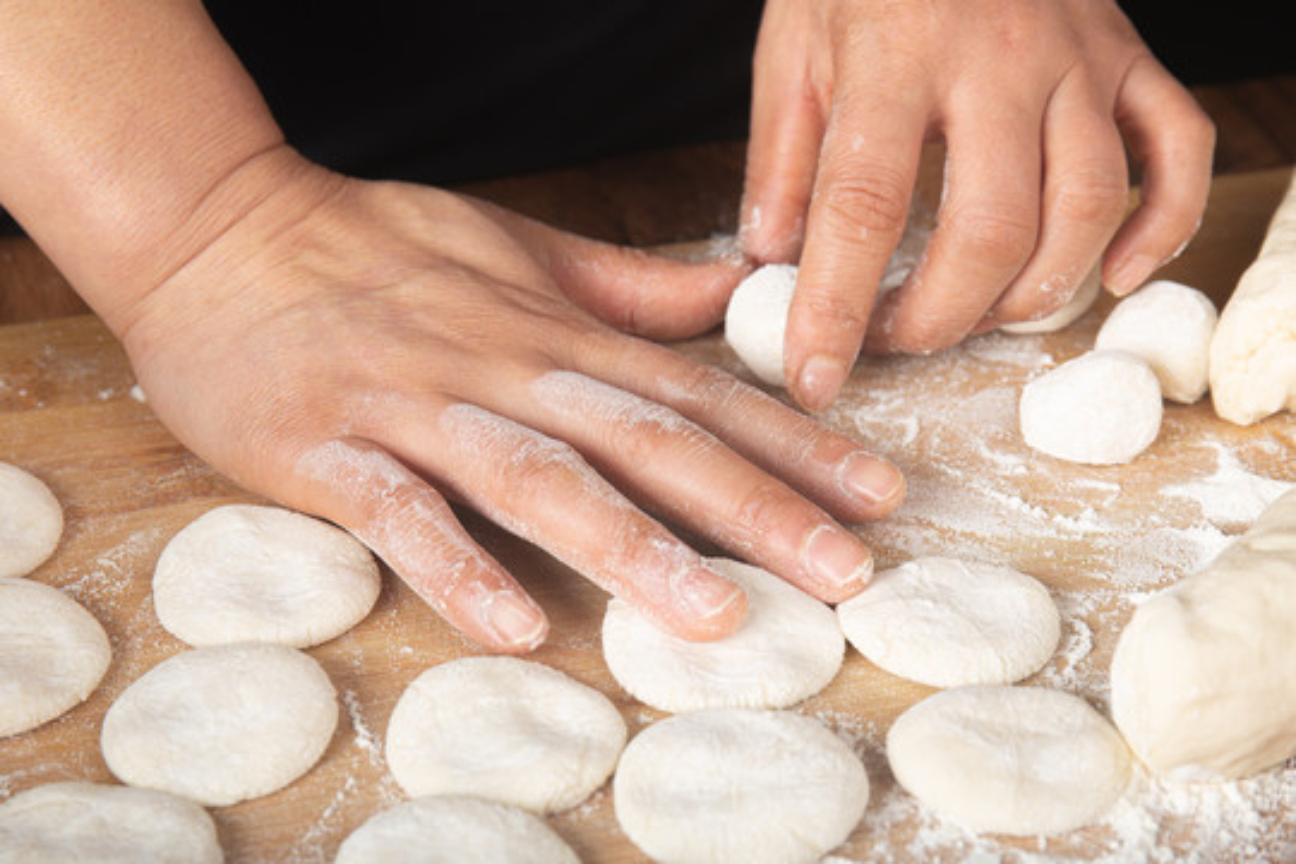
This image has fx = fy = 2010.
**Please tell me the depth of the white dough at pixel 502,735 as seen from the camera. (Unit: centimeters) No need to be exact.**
I'd say 50 cm.

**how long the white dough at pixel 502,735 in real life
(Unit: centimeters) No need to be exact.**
Looks like 6 cm.

